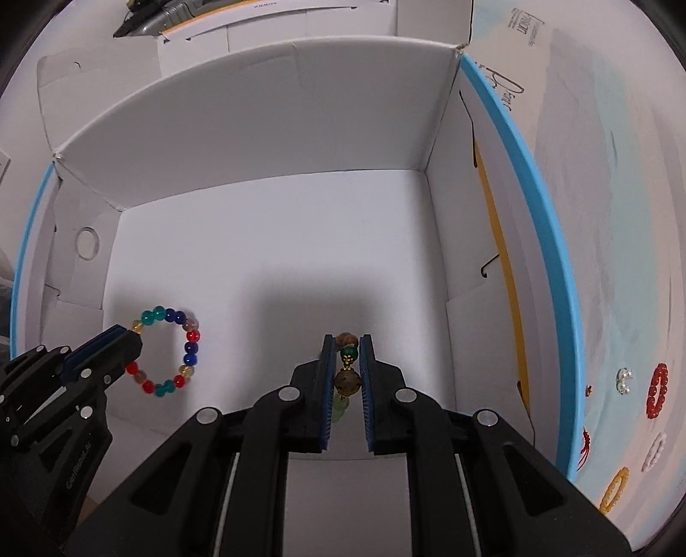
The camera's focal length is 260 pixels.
When the surface at <324, 475> and the surface at <182, 180> are compared by camera distance, the farther is the surface at <182, 180>.
The real-world distance between the surface at <324, 475> and the surface at <521, 356> is approximately 15.6 cm.
The camera's distance to the surface at <443, 393> comes out to 16.1 cm.
The 3D distance between the surface at <443, 393> and the surface at <526, 220> comes to 13.0 cm.
The surface at <521, 356> is at a depth of 8.5 cm.
The z-distance from the camera to the surface at <530, 244> is 7.8 cm.
The estimated depth of the surface at <398, 297> from the camera is 18.0 cm.
The surface at <526, 220> appears at a camera distance of 7.8 cm.
